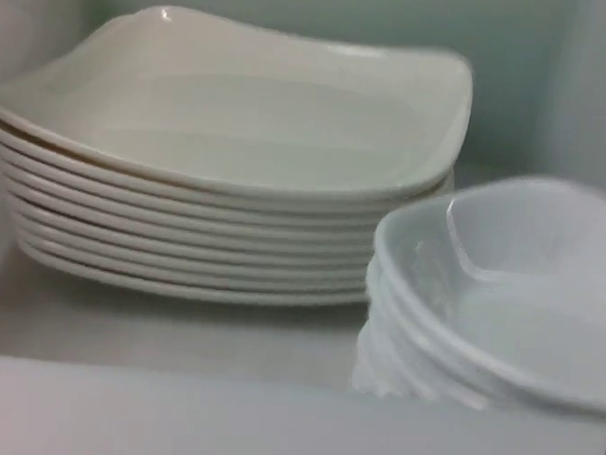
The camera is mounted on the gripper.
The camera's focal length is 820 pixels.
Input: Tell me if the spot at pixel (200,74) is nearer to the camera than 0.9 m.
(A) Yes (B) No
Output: A
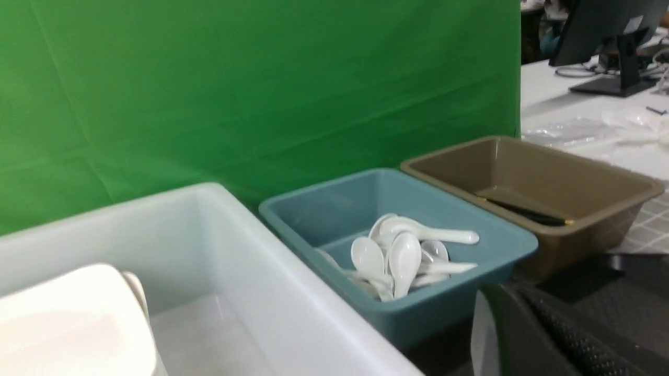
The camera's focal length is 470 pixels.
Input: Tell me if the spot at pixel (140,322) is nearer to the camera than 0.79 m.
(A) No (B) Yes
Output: B
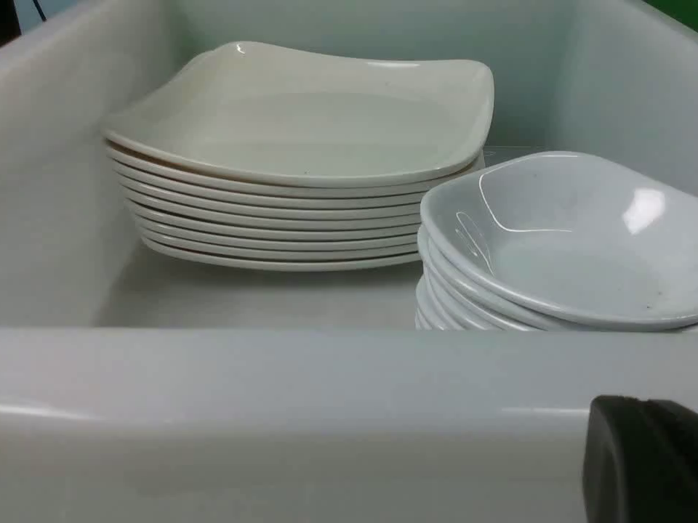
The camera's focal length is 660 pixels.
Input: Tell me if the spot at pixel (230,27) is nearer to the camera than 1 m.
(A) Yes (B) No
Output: A
